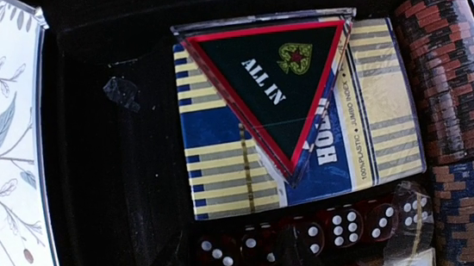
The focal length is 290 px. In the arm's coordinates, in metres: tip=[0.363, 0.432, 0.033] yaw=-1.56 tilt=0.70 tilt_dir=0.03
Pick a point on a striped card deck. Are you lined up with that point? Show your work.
Striped card deck: at (368, 146)
Going straight down, the gripper lands at: (234, 243)
Error right in the picture ≈ 0.049 m
Error up in the picture ≈ 0.032 m
Picture right, in the arm's axes = (cos(yaw), sin(yaw)) = (cos(-1.56), sin(-1.56)) = (0.011, -1.000)
Picture up, in the arm's axes = (-sin(yaw), cos(yaw)) = (1.000, 0.011)
Move = error right · picture right + error up · picture up = 0.049 · (0.011, -1.000) + 0.032 · (1.000, 0.011) = (0.033, -0.049) m
Goal = tip + move = (0.363, 0.432) + (0.033, -0.049) = (0.396, 0.383) m
Distance to move = √(0.033² + (-0.049)²) = 0.059 m
Lined up (within 0.02 m)? 0.059 ≥ 0.02, so no
